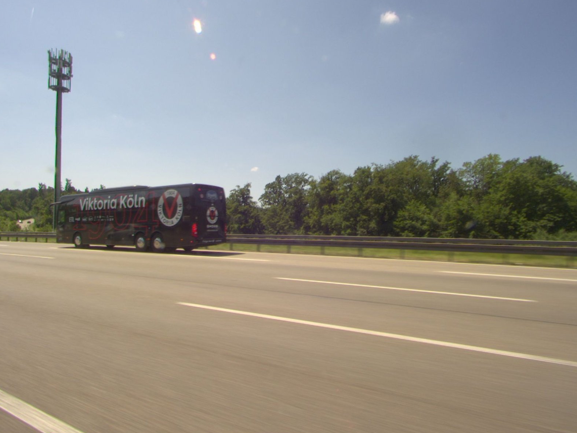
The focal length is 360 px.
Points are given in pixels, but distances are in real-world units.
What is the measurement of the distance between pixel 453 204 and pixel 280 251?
63.4m

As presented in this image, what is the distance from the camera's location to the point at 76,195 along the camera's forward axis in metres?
22.9

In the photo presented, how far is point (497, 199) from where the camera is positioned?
249 ft

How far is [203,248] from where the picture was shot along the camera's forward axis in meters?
19.9

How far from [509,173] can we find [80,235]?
82.1 m

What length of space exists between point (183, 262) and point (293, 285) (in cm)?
688

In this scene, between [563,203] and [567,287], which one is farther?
[563,203]

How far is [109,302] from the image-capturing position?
703 centimetres

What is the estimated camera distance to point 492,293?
8267 millimetres

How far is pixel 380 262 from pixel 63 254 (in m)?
15.9

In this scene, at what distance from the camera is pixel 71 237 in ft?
74.1

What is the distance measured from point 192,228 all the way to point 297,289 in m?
10.4

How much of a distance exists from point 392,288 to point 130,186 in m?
16.8

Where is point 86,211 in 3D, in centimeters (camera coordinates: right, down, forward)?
(-1283, -31, 2227)

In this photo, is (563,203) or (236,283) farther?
(563,203)

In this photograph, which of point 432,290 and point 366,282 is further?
point 366,282

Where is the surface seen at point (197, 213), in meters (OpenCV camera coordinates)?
(-4.47, -0.16, 17.48)

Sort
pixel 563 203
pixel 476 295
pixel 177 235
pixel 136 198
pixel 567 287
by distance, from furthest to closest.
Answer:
pixel 563 203, pixel 136 198, pixel 177 235, pixel 567 287, pixel 476 295

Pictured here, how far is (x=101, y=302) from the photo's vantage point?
274 inches

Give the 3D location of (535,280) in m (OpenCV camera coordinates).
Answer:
(6.70, 1.68, 10.08)

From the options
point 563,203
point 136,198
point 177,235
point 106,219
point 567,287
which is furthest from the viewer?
point 563,203

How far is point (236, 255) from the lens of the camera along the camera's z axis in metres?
18.0

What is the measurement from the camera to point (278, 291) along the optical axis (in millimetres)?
8227
